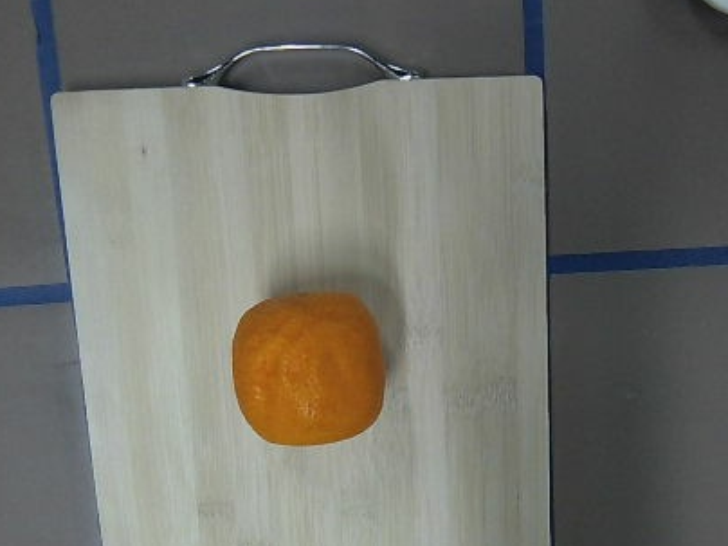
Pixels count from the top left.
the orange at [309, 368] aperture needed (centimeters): 7
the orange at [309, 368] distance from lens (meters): 0.36
